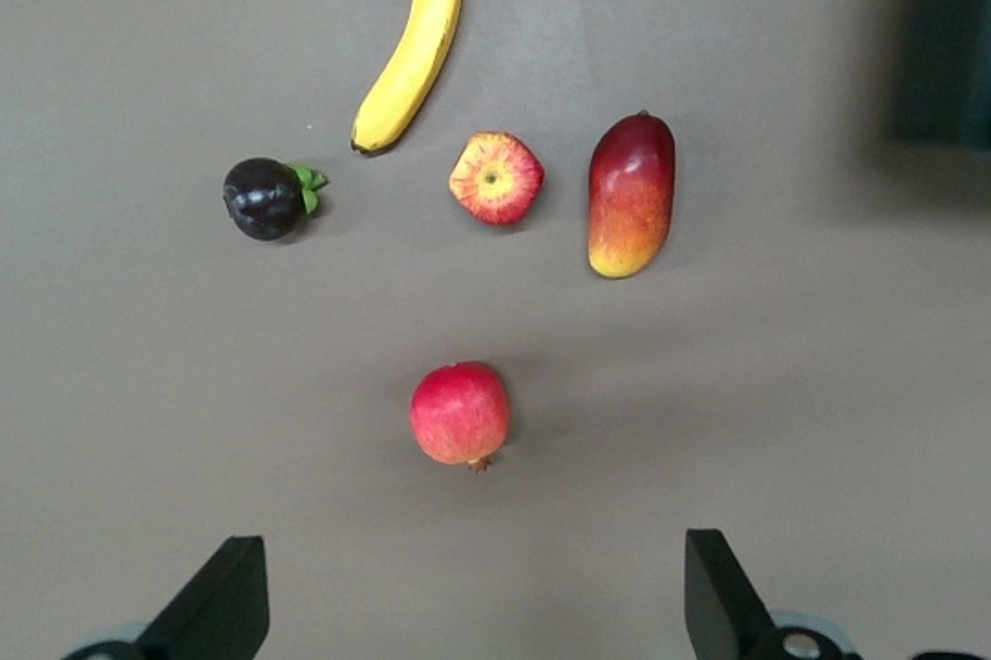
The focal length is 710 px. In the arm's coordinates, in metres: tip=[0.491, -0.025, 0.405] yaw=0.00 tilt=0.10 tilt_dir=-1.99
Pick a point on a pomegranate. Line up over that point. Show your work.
Pomegranate: pixel (461, 412)
Spot straight below the gripper: (533, 265)
Gap right in the picture ≈ -0.054 m
Gap up in the picture ≈ -0.100 m
Picture right, in the arm's axes = (cos(yaw), sin(yaw)) = (cos(0.00), sin(0.00)) = (1.000, 0.000)
Picture up, in the arm's axes = (-sin(yaw), cos(yaw)) = (0.000, 1.000)
Move = gap right * picture right + gap up * picture up = -0.054 * (1.000, 0.000) + (-0.100) * (0.000, 1.000) = (-0.054, -0.100) m
New position = tip + move = (0.491, -0.025) + (-0.054, -0.100) = (0.437, -0.125) m
Distance to move = sqrt((-0.054)^2 + (-0.100)^2) = 0.114 m
Lined up before moving (within 0.02 m)? 0.114 >= 0.02, so no
